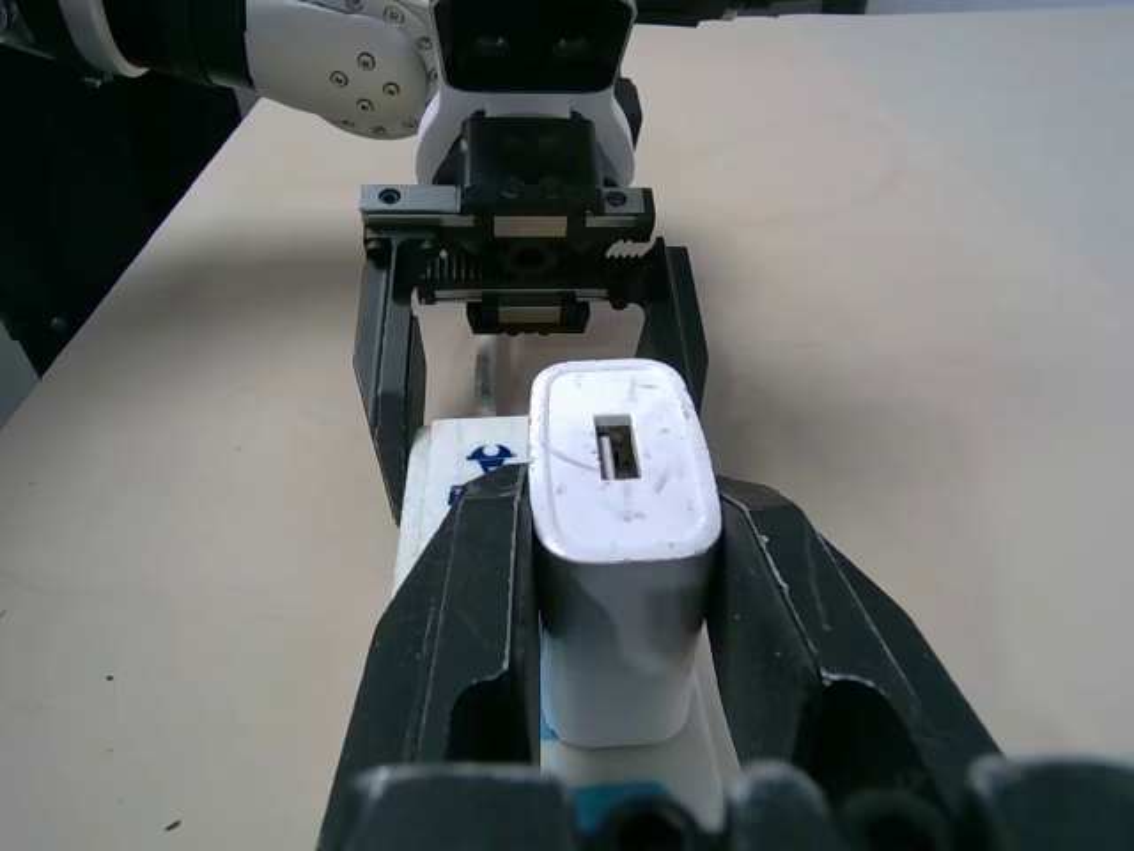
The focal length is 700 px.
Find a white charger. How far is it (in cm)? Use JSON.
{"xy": [621, 468], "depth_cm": 9.1}
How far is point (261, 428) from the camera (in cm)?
21.1
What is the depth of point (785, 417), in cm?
21.2
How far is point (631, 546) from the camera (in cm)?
7.8
